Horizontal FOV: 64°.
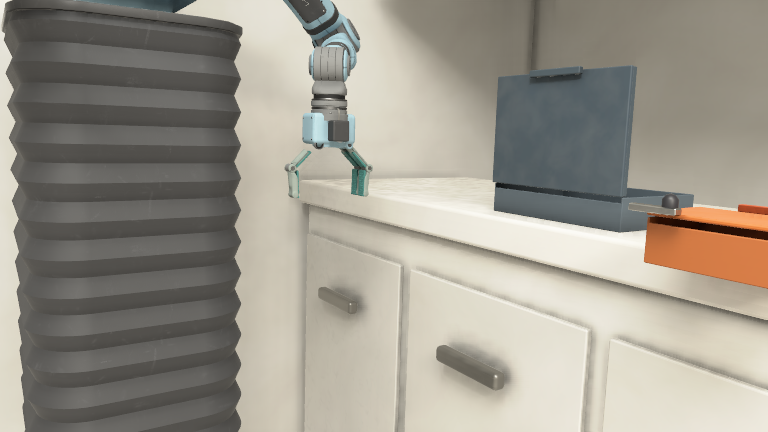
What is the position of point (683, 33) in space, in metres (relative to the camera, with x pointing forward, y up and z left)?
(1.642, 0.491, -0.807)

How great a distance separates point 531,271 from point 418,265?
0.306 m

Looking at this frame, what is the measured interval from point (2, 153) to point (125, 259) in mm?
659

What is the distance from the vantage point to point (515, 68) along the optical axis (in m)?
2.064

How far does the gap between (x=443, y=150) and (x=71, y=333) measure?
1.321 metres

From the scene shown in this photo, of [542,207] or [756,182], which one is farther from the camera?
[756,182]

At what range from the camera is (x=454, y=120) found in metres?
1.950

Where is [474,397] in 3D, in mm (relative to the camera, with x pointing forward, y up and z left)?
(1085, -323, -161)

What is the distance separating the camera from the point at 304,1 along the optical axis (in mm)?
1152

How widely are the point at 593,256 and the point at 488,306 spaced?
247 millimetres

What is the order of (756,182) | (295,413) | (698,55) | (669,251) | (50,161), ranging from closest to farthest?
(669,251) < (50,161) < (756,182) < (698,55) < (295,413)

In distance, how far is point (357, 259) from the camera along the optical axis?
55.46 inches

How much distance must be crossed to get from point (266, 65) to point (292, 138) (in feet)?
0.662

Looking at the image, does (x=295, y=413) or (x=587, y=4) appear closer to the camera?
(x=295, y=413)

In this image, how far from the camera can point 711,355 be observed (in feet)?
2.408

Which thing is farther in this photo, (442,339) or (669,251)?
(442,339)

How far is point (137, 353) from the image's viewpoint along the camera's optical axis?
883 millimetres

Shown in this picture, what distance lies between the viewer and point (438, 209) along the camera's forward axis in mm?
1134

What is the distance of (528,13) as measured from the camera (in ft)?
6.773

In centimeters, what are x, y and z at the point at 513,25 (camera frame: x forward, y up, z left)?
(203.5, 63.6, -43.2)

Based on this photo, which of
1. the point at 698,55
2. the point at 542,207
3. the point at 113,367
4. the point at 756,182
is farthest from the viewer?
the point at 698,55

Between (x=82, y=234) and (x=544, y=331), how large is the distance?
0.683 meters

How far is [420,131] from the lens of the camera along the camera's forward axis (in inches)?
74.13
